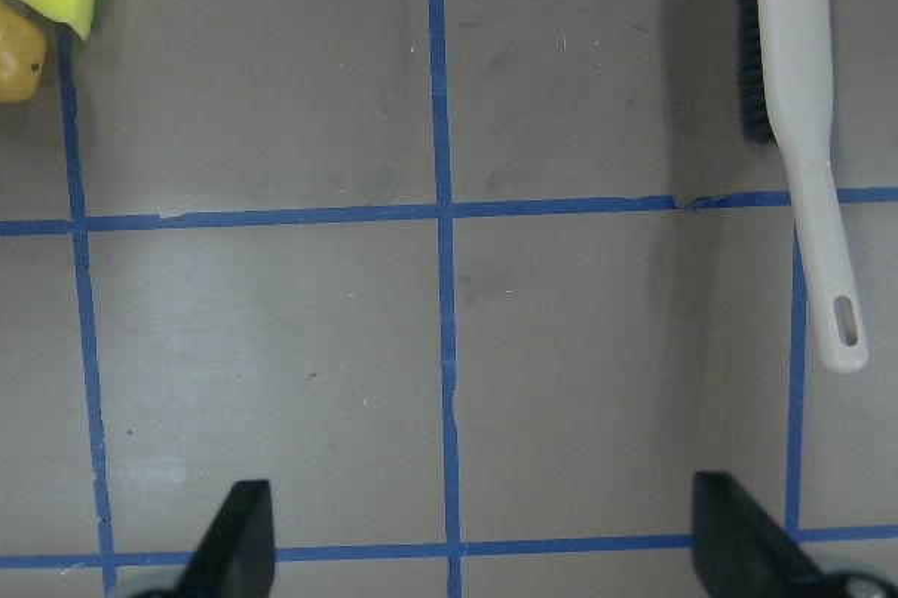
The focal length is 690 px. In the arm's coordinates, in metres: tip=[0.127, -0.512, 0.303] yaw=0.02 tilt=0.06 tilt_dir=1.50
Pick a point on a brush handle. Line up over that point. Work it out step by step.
Brush handle: at (836, 322)
Spot straight below the gripper: (446, 310)
Offset right in the picture ≈ 0.211 m
Offset up in the picture ≈ 0.000 m
Picture right, in the arm's axes = (cos(yaw), sin(yaw)) = (cos(0.02), sin(0.02)) = (1.000, 0.020)
Picture up, in the arm's axes = (-sin(yaw), cos(yaw)) = (-0.020, 1.000)
Move = offset right * picture right + offset up * picture up = 0.211 * (1.000, 0.020) + 0.000 * (-0.020, 1.000) = (0.211, 0.004) m
New position = tip + move = (0.127, -0.512) + (0.211, 0.004) = (0.338, -0.508) m
Distance to move = sqrt(0.211^2 + 0.004^2) = 0.211 m
Lined up to begin with (within 0.02 m)? 0.211 >= 0.02, so no
